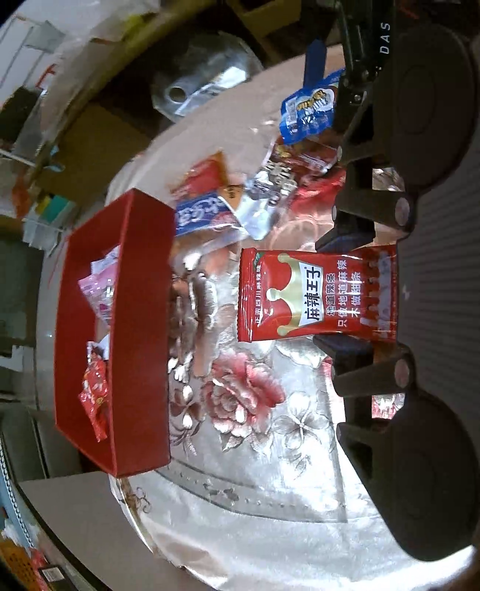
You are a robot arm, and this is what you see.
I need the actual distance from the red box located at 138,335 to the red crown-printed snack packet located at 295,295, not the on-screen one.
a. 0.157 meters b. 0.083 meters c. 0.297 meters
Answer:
a
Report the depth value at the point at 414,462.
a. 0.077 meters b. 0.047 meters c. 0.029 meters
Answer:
b
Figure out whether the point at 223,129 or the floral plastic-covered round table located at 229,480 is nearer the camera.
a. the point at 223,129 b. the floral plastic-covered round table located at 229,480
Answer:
b
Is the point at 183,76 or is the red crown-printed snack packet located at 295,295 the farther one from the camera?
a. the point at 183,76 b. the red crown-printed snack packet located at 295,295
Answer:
a
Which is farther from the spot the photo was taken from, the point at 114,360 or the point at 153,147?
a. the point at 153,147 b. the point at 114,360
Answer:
a
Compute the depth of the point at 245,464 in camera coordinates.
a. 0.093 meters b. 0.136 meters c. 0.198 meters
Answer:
c
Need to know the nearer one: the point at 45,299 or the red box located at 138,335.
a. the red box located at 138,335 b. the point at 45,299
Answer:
a
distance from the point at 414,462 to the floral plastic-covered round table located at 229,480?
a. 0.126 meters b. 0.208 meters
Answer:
b
